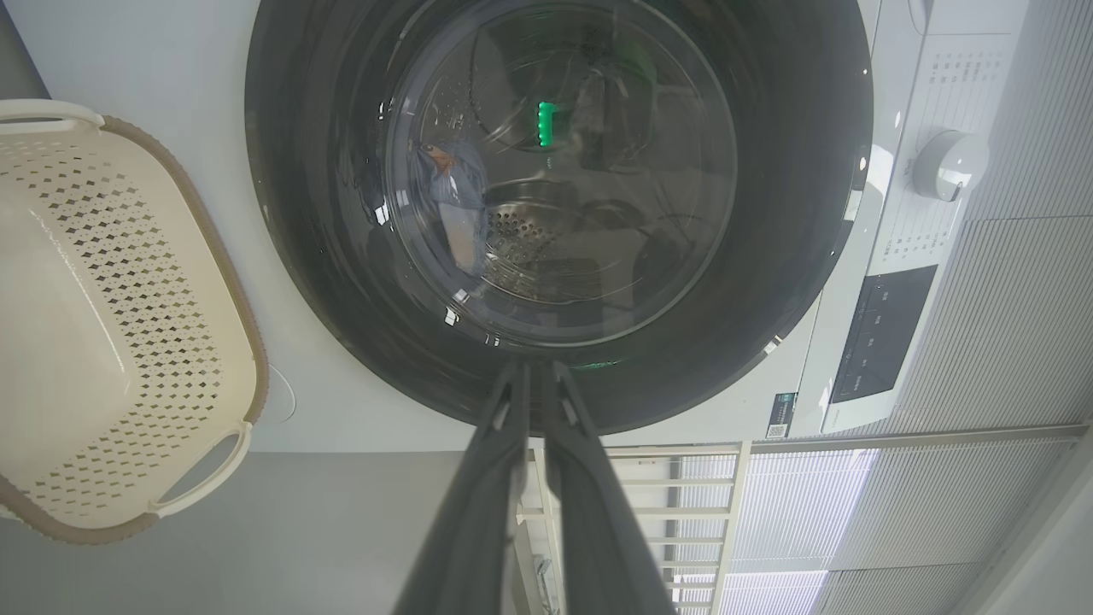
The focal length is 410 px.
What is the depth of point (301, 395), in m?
0.45
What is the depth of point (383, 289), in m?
0.35
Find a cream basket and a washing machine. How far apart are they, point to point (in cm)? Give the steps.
Cream basket: pixel (134, 377), depth ~ 38.9 cm
Washing machine: pixel (707, 195), depth ~ 34.0 cm
Difference in the image plane ~ 56.2 cm
Depth difference = 38.9 - 34.0 = 4.9 cm
Straight-line distance = sqrt(difference in the image plane**2 + depth difference**2) = sqrt(56.2**2 + 4.9**2) = 56.4 cm
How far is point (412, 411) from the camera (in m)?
0.45
